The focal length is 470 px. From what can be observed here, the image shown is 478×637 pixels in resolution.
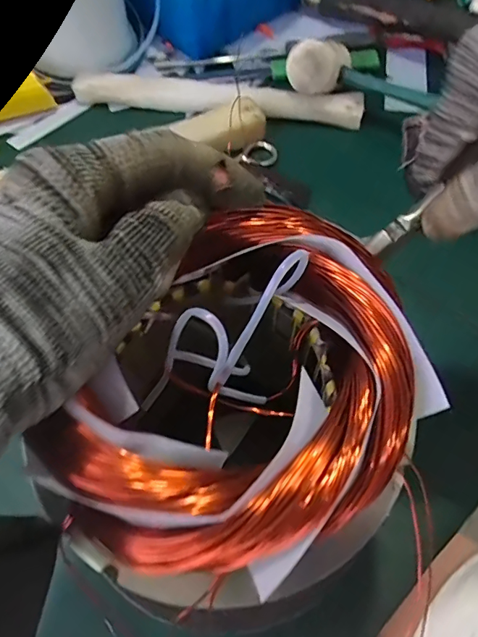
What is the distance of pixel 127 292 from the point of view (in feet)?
0.451

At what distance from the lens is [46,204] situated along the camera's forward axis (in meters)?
0.136

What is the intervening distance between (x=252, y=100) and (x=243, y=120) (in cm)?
3.5

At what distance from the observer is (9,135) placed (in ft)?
1.574

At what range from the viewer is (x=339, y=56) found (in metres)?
0.456

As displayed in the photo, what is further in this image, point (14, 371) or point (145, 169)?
point (145, 169)

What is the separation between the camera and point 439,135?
17.1cm

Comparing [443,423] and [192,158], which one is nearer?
[192,158]

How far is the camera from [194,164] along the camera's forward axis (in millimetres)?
162

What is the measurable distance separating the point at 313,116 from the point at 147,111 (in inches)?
6.84

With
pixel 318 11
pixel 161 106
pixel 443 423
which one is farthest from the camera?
pixel 318 11

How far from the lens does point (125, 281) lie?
0.138 m

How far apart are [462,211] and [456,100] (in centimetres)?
3.8

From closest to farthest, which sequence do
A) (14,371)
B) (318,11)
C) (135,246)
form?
(14,371), (135,246), (318,11)

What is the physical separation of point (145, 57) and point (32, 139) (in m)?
0.173

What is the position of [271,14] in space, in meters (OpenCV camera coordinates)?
(0.038, -0.351, 0.545)

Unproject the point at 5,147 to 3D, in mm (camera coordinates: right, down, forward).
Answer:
(-234, -171, 471)

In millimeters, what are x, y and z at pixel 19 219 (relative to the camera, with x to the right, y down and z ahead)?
(-61, -28, 132)

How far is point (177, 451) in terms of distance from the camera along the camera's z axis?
0.142 metres

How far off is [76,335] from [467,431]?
0.318 m

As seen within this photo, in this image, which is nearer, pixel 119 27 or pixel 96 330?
pixel 96 330

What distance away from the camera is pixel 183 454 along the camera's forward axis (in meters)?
0.142

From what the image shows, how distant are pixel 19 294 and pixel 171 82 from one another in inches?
16.80
